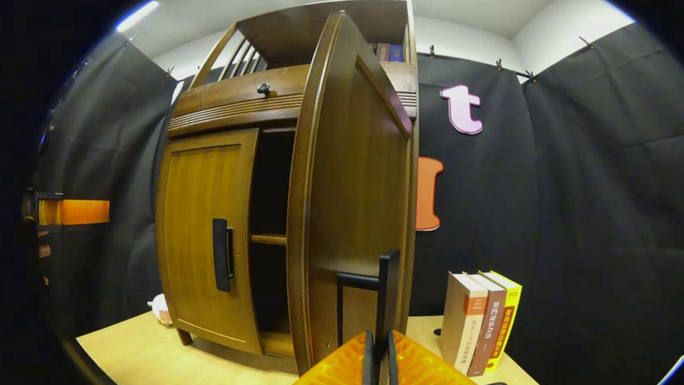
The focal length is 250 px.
Query: Figure out whether the shoe cabinet at [232, 105] or pixel [514, 61] is nearer the camera.
Result: shoe cabinet at [232, 105]
Query: Figure out whether pixel [505, 166] or pixel [232, 366] is nearer the camera.
Result: pixel [232, 366]
Query: Figure out whether pixel [518, 144] or pixel [329, 224] is nearer the camera.
Result: pixel [329, 224]
Query: depth of pixel [421, 306]
Measure in inches.
Result: 35.1
Query: what is distance of pixel [506, 154] to the camera
Measure in inches.
Result: 35.9
